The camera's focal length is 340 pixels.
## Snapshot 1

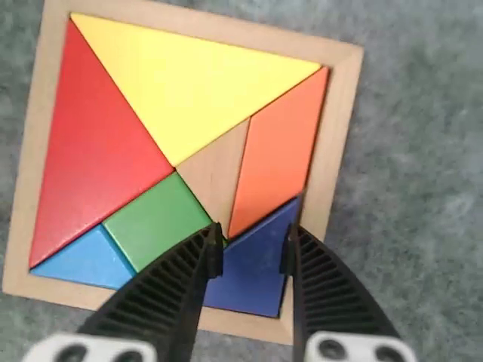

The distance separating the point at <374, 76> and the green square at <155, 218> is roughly 10 cm.
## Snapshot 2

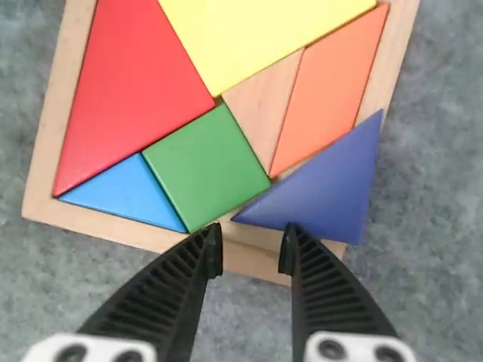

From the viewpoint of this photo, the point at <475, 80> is 13 cm away.
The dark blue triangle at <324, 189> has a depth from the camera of 13 cm.
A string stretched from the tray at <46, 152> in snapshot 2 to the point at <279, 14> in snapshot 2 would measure 10 cm.
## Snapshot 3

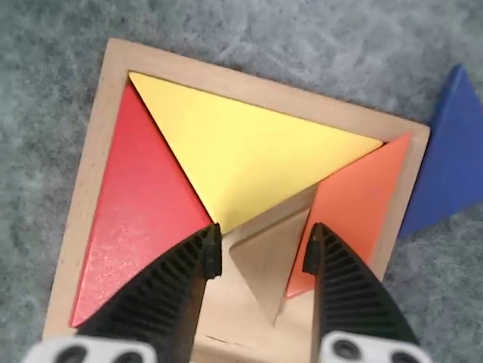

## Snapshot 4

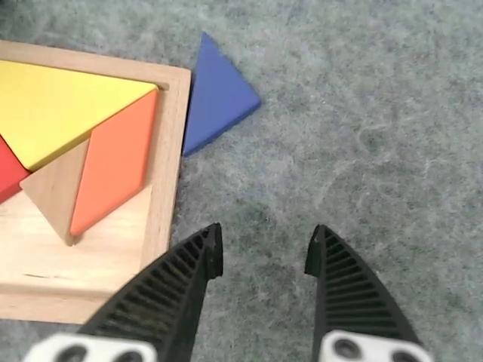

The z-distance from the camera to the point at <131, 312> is 8 cm.
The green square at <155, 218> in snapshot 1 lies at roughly 13 cm from the camera.
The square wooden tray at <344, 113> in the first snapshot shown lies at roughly 13 cm from the camera.
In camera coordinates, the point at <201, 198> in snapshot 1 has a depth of 13 cm.
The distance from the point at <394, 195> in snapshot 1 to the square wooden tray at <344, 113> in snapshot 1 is 4 cm.
